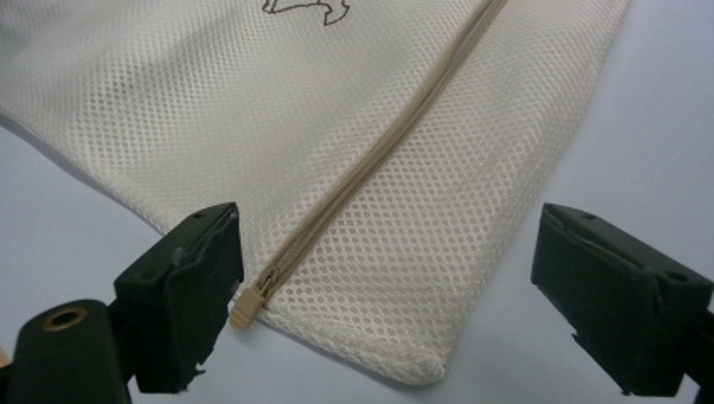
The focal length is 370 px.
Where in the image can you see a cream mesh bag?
(253, 118)

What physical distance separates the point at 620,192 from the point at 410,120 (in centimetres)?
10.4

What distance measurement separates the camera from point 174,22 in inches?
9.53

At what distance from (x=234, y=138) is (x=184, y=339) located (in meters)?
0.15

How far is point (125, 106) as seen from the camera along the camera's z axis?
0.21 metres

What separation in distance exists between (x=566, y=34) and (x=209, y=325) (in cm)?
24.0

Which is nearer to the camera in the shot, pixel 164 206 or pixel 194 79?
pixel 164 206

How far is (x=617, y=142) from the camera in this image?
0.599ft

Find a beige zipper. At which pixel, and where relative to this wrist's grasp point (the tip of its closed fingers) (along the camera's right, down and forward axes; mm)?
(379,152), offset (3, -31, 71)

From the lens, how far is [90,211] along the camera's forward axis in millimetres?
196

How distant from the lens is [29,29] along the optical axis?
273mm

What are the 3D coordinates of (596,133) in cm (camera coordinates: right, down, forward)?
(12.3, -3.5, 18.7)

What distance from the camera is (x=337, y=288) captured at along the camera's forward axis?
0.15 metres

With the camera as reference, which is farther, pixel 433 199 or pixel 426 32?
pixel 426 32

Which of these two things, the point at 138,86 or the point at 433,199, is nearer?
the point at 433,199

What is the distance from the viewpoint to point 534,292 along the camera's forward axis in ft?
0.48

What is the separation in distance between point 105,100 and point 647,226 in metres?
0.29

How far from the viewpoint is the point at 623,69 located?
0.21m

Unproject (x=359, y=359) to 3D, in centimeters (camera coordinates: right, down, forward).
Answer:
(0.1, 5.9, 13.6)

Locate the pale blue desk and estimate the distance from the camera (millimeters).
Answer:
[657,108], 192 millimeters
